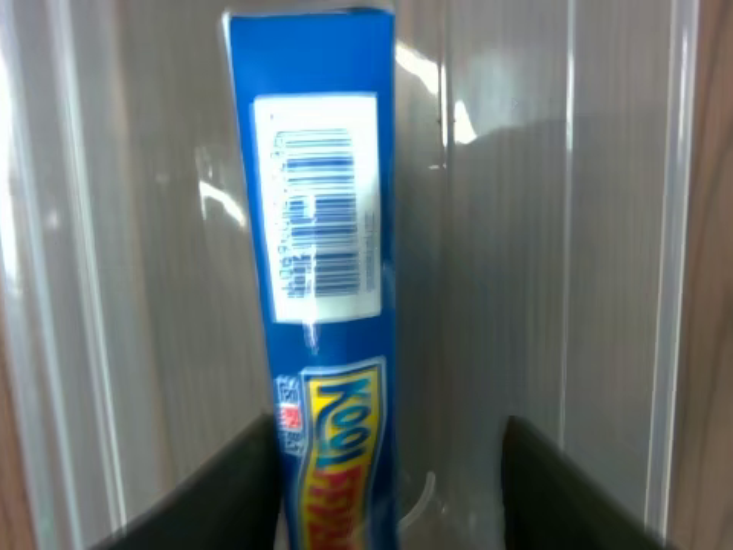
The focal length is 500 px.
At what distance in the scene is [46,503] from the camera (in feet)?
0.548

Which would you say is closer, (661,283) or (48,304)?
(48,304)

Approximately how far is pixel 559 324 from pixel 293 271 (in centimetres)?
19.2

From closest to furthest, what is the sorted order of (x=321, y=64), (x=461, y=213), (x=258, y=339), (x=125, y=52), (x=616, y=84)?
(x=321, y=64) < (x=125, y=52) < (x=258, y=339) < (x=461, y=213) < (x=616, y=84)

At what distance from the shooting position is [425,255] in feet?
0.667

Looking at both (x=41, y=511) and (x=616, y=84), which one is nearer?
(x=41, y=511)

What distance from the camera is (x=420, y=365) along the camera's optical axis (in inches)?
8.25

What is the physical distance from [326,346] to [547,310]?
180mm

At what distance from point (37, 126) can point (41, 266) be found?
0.140ft

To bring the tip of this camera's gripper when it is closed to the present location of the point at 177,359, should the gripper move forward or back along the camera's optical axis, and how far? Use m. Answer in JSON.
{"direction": "forward", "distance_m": 0.081}

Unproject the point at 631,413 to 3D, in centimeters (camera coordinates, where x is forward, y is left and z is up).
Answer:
(25.9, -14.3, -7.5)

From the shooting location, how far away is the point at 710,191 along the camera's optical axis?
0.849 feet

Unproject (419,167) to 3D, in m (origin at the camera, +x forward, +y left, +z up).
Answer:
(0.197, -0.021, 0.043)

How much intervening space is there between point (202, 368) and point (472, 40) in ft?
0.541

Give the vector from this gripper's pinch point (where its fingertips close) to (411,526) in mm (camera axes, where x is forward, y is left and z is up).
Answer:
(124, -16, -77)

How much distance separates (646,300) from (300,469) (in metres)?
0.234

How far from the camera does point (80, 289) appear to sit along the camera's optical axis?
0.162 meters

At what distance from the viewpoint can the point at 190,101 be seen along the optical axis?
6.54 inches

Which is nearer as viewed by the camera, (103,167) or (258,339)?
(103,167)

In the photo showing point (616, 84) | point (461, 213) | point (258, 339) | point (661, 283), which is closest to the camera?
point (258, 339)

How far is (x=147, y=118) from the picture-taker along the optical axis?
0.162 m

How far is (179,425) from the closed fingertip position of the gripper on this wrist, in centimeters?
11.1

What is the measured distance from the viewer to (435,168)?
7.87 inches

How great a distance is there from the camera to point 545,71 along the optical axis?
21.2 cm

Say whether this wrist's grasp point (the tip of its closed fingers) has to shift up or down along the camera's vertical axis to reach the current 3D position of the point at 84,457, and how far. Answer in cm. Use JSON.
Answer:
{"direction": "down", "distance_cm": 2.7}

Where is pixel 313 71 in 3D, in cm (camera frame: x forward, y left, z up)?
(7.0, 0.7, 2.9)

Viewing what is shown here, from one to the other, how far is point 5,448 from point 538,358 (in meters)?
0.209
